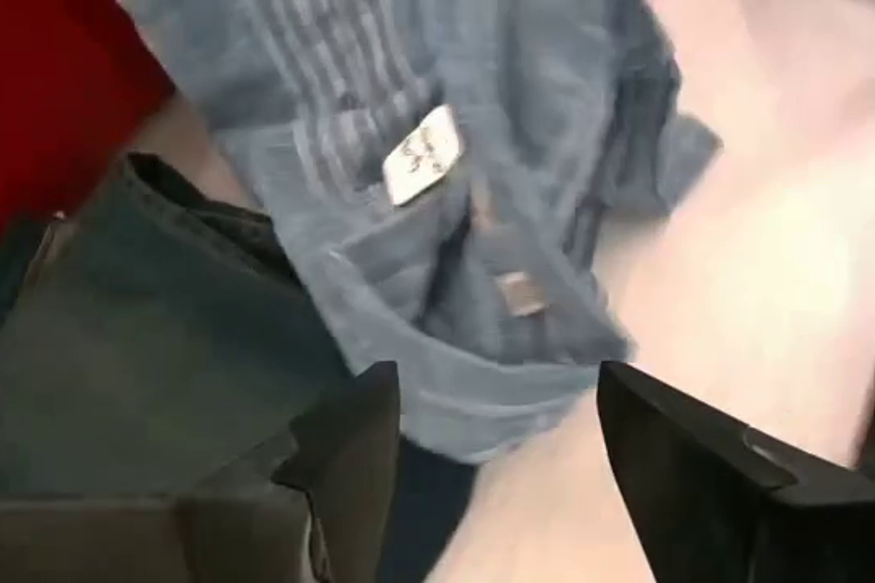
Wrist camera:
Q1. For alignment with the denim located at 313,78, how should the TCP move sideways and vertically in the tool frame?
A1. left: 4.0 inches / up: 2.9 inches

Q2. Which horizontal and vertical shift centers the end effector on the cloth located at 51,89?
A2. left: 10.0 inches / up: 2.6 inches

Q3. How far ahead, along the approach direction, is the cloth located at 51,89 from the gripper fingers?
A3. 9.6 inches

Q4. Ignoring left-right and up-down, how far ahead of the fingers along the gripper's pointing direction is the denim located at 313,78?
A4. 10.7 inches

